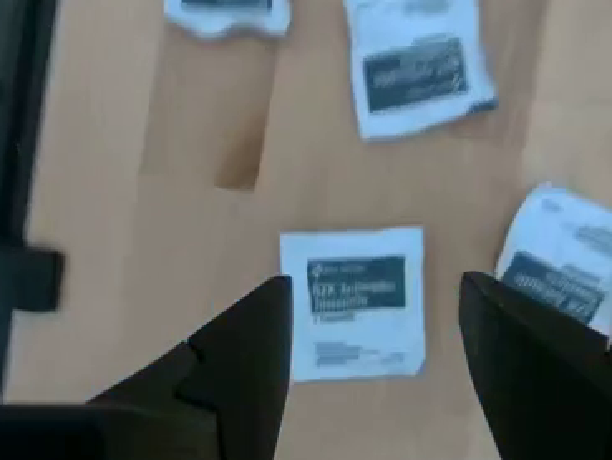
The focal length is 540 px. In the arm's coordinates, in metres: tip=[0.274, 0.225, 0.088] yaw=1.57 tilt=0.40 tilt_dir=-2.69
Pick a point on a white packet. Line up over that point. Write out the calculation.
White packet: at (355, 268)
Where the gripper would land: (394, 255)
Gap right in the image: about -0.014 m
Gap up in the image: about -0.005 m
Image right, in the arm's axes = (cos(yaw), sin(yaw)) = (cos(1.57), sin(1.57)) = (0.001, 1.000)
Image up, in the arm's axes = (-sin(yaw), cos(yaw)) = (-1.000, 0.001)
Move = gap right * image right + gap up * image up = -0.014 * (0.001, 1.000) + (-0.005) * (-1.000, 0.001) = (0.005, -0.014) m
New position = tip + move = (0.274, 0.225) + (0.005, -0.014) = (0.279, 0.211) m
Distance to move = sqrt(0.005^2 + (-0.014)^2) = 0.015 m
Already lined up (within 0.02 m)? 0.015 < 0.02, so yes
